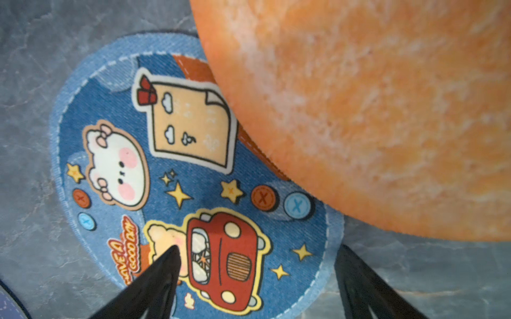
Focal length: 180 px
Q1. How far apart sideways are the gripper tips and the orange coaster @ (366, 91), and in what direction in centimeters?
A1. 4.0cm to the right

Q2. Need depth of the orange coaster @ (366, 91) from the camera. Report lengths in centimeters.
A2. 6.5cm

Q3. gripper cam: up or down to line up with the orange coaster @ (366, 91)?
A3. Up

